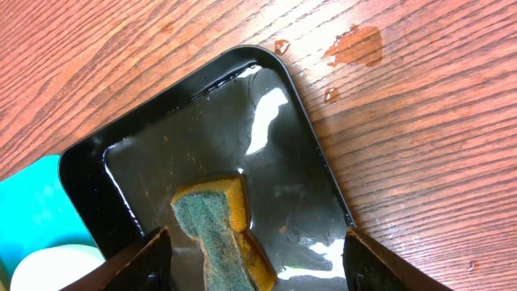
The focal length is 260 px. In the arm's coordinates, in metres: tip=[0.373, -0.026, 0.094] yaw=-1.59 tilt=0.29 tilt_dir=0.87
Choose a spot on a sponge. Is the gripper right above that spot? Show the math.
Sponge: pixel (215, 230)
Where the gripper would land: (287, 161)
Error right in the image ≈ -0.046 m
Error up in the image ≈ -0.046 m
Image right, in the arm's axes = (cos(yaw), sin(yaw)) = (cos(-1.59), sin(-1.59)) = (-0.019, -1.000)
Image up, in the arm's axes = (-sin(yaw), cos(yaw)) = (1.000, -0.019)
Move = error right × image right + error up × image up = -0.046 × (-0.019, -1.000) + (-0.046) × (1.000, -0.019) = (-0.045, 0.047) m
Goal = tip + move = (0.373, -0.026) + (-0.045, 0.047) = (0.328, 0.021) m
Length of the move = √((-0.045)² + 0.047²) = 0.065 m
Lined up (within 0.02 m)? 0.065 ≥ 0.02, so no
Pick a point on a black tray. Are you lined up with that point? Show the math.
Black tray: pixel (161, 138)
Where the gripper would land: (287, 161)
Error right in the image ≈ -0.101 m
Error up in the image ≈ 0.010 m
Image right, in the arm's axes = (cos(yaw), sin(yaw)) = (cos(-1.59), sin(-1.59)) = (-0.019, -1.000)
Image up, in the arm's axes = (-sin(yaw), cos(yaw)) = (1.000, -0.019)
Move = error right × image right + error up × image up = -0.101 × (-0.019, -1.000) + 0.010 × (1.000, -0.019) = (0.012, 0.101) m
Goal = tip + move = (0.373, -0.026) + (0.012, 0.101) = (0.385, 0.075) m
Length of the move = √(0.012² + 0.101²) = 0.102 m
Lined up (within 0.02 m)? 0.102 ≥ 0.02, so no
